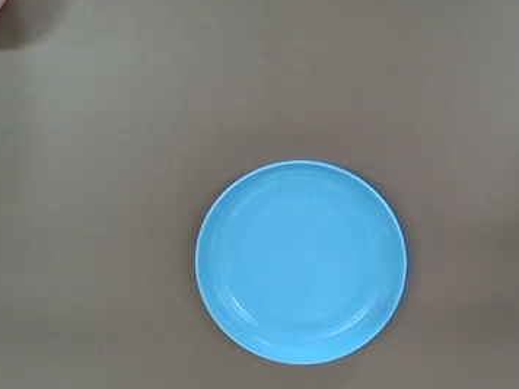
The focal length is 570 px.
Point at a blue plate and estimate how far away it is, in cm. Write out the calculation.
Pixel: (301, 254)
Endpoints: (196, 262), (406, 262)
Span in the image = 406 - 196 = 210 px
Physical span ≈ 19.9 cm
Depth = focal length × physical span / span in the image = 570 × 19.9 / 210 = 54.0 cm
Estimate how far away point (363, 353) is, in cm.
57.4
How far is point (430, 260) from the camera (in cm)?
55.2
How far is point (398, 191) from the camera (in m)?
0.539
